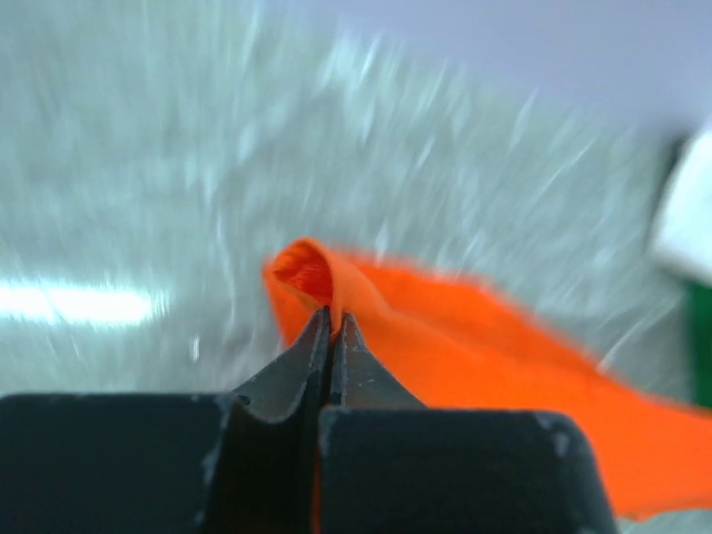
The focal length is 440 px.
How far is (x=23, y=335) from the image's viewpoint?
0.264 meters

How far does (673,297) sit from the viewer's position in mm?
517

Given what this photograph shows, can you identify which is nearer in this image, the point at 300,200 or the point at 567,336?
the point at 300,200

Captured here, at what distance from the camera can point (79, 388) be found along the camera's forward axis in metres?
0.272

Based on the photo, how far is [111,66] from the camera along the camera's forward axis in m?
0.302

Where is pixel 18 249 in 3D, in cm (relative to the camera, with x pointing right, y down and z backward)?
(-20.9, -1.3, -26.8)

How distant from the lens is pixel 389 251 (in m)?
0.371

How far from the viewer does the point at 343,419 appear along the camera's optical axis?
33 mm

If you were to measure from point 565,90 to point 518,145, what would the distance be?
0.073 meters

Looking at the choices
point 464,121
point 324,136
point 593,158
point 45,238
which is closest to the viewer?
point 45,238

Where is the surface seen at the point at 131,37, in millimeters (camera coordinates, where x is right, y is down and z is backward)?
(-160, -167, -310)

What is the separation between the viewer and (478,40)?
0.379 m

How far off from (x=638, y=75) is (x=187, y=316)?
460 millimetres

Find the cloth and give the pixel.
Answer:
(445, 344)

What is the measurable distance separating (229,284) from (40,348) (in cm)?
12.1

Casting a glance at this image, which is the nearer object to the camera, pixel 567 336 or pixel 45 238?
pixel 45 238

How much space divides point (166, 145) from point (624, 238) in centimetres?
48.4

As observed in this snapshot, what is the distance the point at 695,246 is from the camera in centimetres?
47.5
